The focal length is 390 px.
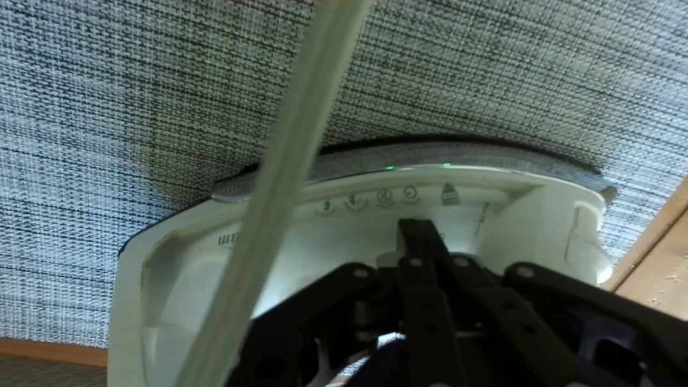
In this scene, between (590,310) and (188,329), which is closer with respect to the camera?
(590,310)

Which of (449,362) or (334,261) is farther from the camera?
(334,261)

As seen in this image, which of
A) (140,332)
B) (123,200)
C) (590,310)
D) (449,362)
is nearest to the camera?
(449,362)

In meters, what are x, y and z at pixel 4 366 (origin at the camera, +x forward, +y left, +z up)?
(0.265, 0.229, -0.114)

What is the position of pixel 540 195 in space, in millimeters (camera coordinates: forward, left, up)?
(172, -85, 0)

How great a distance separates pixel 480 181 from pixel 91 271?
22.3cm

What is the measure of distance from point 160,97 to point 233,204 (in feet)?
0.202

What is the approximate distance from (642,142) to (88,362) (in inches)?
14.39

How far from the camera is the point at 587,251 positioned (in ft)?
0.533

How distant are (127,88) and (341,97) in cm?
9.9

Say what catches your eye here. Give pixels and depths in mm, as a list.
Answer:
- iron (344, 242): 174 mm

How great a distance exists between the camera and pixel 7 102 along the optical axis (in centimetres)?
18.3

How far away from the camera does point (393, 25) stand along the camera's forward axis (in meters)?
0.173

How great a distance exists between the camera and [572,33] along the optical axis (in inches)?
7.00

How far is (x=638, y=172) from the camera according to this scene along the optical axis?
8.49 inches

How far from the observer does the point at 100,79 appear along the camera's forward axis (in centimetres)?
17.9

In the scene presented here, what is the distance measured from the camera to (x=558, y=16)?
0.174 metres

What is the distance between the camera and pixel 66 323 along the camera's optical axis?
25.0cm
